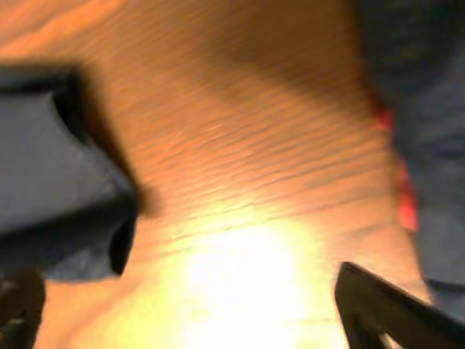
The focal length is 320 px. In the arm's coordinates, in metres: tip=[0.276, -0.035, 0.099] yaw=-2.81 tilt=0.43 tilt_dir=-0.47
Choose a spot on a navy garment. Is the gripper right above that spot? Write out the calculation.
Navy garment: pixel (430, 39)
Going straight down, the gripper lands at: (242, 207)
Offset right in the picture ≈ 0.086 m
Offset up in the picture ≈ 0.090 m
Picture right, in the arm's axes = (cos(yaw), sin(yaw)) = (cos(-2.81), sin(-2.81)) = (-0.946, -0.326)
Picture up, in the arm's axes = (-sin(yaw), cos(yaw)) = (0.326, -0.946)
Move = offset right · picture right + offset up · picture up = 0.086 · (-0.946, -0.326) + 0.090 · (0.326, -0.946) = (-0.052, -0.113) m
New position = tip + move = (0.276, -0.035) + (-0.052, -0.113) = (0.224, -0.148) m
Distance to move = √((-0.052)² + (-0.113)²) = 0.124 m
Lined up (within 0.02 m)? 0.124 ≥ 0.02, so no
